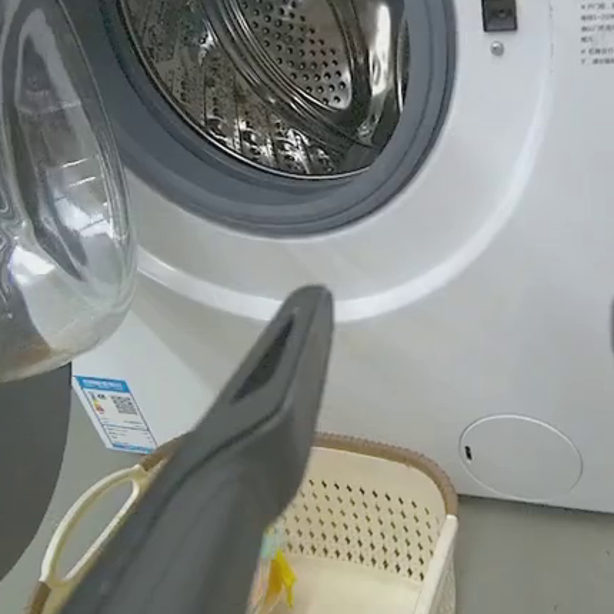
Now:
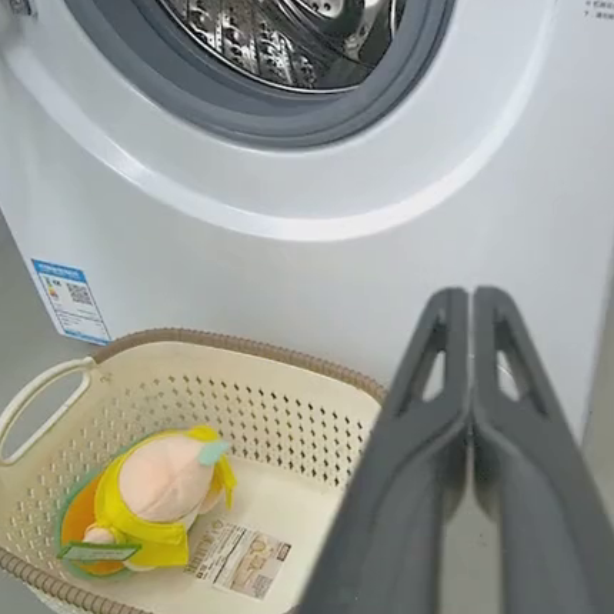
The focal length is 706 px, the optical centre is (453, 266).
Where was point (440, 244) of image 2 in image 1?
[472, 309]
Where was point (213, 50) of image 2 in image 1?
[233, 152]
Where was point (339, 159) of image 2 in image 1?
[363, 236]
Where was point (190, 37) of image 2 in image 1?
[210, 143]
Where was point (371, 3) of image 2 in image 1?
[379, 90]
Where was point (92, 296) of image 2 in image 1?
[136, 405]
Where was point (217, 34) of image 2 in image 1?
[235, 138]
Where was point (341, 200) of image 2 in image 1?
[370, 277]
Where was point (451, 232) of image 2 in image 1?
[481, 294]
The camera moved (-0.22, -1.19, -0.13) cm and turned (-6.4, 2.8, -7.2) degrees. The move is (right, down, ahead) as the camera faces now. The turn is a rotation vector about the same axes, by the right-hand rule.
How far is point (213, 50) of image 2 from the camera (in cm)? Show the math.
In image 1: (233, 152)
Lens distortion: small
With the camera's turn undone = (233, 152) rotated by (6.4, -2.8, 7.2) degrees = (210, 36)
Parallax in y = 36 - 50 = -14 px
Pixels from centre = 36 - 266 = -230 px
Depth = (focal length * move down - pixels from centre * move ahead) / parallax = (706 * (-1.19) - (-230) * (-0.13)) / (-14) = (-840.14 - 29.9) / (-14) = -870.04 / (-14) = 62.1 cm
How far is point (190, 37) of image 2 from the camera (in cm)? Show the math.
In image 1: (210, 143)
Lens distortion: small
With the camera's turn undone = (210, 143) rotated by (6.4, -2.8, 7.2) degrees = (186, 23)
Parallax in y = 23 - 37 = -14 px
Pixels from centre = 23 - 266 = -243 px
Depth = (focal length * move down - pixels from centre * move ahead) / parallax = (706 * (-1.19) - (-243) * (-0.13)) / (-14) = (-840.14 - 31.59) / (-14) = -871.73 / (-14) = 62.3 cm
